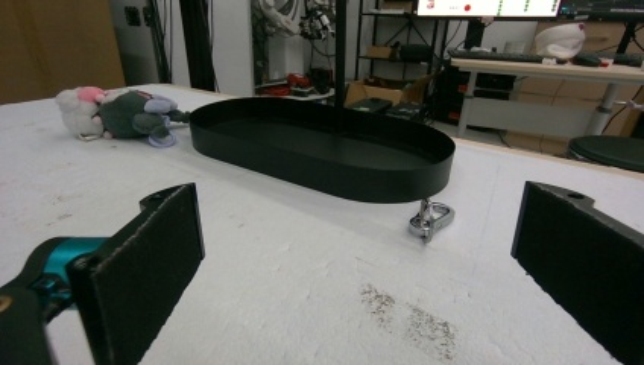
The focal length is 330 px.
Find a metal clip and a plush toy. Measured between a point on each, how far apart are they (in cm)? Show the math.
Metal clip: pixel (435, 216), depth ≈ 23.8 cm
Plush toy: pixel (76, 101), depth ≈ 36.2 cm
Offset in the image plane ≈ 37.0 cm
Depth offset = 36.2 − 23.8 = 12.4 cm
Total distance = √(offset in the image plane² + depth offset²) = √(37.0² + 12.4²) = 39.0 cm
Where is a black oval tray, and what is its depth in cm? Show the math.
Location: (372, 157)
Edge pixels: (189, 125), (448, 171)
Size in the image = √((448 − 189)² + (171 − 125)²) = 263 px
True size ≈ 25.3 cm
Distance = focal length × true size ÷ size in the image = 330 × 25.3 ÷ 263 = 31.7 cm
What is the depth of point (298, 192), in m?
0.274
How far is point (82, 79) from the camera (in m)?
1.728
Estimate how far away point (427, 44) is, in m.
2.841
